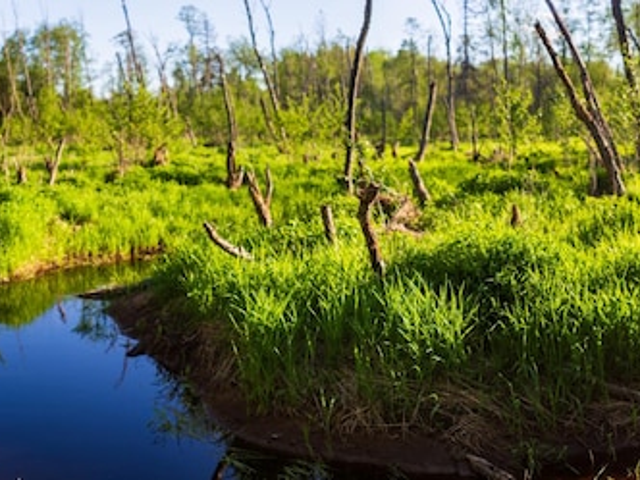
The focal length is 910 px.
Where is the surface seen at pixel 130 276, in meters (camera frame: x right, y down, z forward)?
(-2.98, 0.58, 14.61)

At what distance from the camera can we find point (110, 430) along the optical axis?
808 centimetres

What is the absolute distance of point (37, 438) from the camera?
7.87 metres

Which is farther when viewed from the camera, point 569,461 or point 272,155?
point 272,155

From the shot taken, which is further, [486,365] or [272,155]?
[272,155]

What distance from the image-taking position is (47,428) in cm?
812

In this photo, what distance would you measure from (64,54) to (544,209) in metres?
55.6

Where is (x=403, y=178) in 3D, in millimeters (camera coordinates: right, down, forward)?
(1941, -1425, 20945)

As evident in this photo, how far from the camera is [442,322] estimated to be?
7046 mm

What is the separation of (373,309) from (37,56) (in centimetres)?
6088

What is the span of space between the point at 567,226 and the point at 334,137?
16.4 metres

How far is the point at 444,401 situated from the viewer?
680 cm

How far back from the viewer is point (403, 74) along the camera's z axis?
6461cm

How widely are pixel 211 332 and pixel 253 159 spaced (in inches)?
706

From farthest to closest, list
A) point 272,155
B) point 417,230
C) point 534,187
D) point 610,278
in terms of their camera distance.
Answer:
point 272,155, point 534,187, point 417,230, point 610,278

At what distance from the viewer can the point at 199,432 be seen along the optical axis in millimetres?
7796

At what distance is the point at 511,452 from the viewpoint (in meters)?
6.46

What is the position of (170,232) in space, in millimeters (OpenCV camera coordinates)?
(-2840, -147, 17650)

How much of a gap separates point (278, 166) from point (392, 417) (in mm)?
17189

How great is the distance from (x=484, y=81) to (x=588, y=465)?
51088 millimetres

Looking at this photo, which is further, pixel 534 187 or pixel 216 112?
pixel 216 112

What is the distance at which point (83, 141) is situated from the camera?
98.7 feet

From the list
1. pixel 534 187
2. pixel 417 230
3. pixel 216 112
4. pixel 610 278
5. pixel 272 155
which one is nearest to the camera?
pixel 610 278
